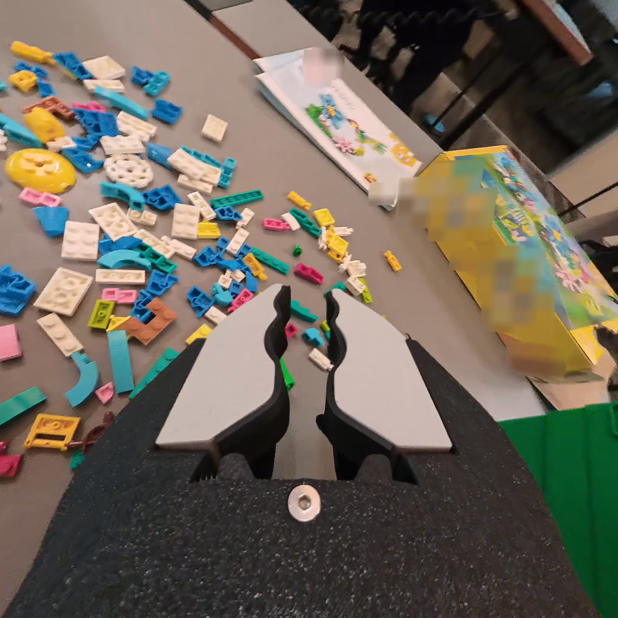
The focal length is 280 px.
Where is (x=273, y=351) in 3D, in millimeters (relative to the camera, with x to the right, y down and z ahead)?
(-12, 15, 94)

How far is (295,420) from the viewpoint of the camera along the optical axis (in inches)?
7.16

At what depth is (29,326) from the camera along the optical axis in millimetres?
139

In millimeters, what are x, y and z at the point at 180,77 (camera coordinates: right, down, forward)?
(-116, -208, 251)

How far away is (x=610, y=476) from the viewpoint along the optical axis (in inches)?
6.43

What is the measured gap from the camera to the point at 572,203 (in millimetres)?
3207

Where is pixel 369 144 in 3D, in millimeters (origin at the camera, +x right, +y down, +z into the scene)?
(75, -202, 345)

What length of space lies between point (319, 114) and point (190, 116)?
148 mm

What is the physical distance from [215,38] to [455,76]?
12.216 feet

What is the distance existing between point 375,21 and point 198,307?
159.6 centimetres

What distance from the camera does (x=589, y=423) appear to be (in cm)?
19.0

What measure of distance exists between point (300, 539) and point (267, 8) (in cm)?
53.9

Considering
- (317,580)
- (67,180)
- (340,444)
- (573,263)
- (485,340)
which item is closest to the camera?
(317,580)

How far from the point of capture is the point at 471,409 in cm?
7.1

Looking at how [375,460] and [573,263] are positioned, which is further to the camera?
[573,263]

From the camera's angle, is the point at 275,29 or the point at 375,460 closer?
the point at 375,460

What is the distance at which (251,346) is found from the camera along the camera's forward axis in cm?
8.9

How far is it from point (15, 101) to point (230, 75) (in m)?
0.18

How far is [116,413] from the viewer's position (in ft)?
0.46

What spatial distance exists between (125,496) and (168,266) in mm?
153

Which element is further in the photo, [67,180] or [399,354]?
[67,180]

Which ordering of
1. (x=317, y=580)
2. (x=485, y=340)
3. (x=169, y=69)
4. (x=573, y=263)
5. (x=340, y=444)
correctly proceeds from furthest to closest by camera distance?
(x=573, y=263), (x=485, y=340), (x=169, y=69), (x=340, y=444), (x=317, y=580)

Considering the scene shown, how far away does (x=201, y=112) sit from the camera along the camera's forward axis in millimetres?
247
